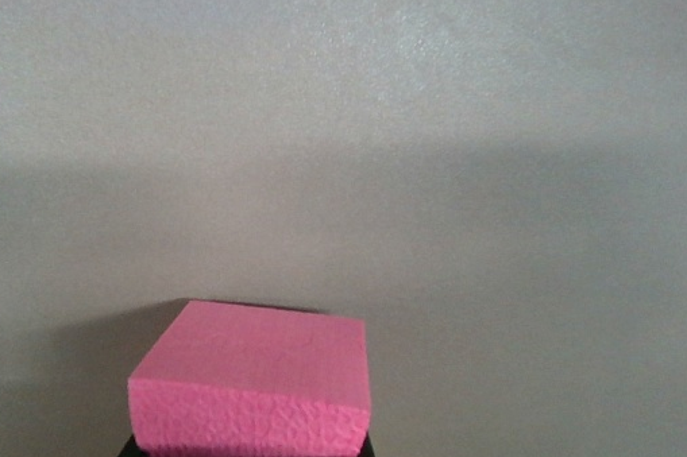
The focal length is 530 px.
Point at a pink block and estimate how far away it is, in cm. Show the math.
Pixel: (250, 395)
Edges: (136, 439), (361, 440)
Size in pixels = √((361 - 136)² + (440 - 439)²) = 225 px
Physical size ≈ 5.5 cm
Depth = focal length × physical size / size in pixels = 530 × 5.5 / 225 = 13.0 cm
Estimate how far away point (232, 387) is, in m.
0.124
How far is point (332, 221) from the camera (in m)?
0.187
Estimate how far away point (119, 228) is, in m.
0.176
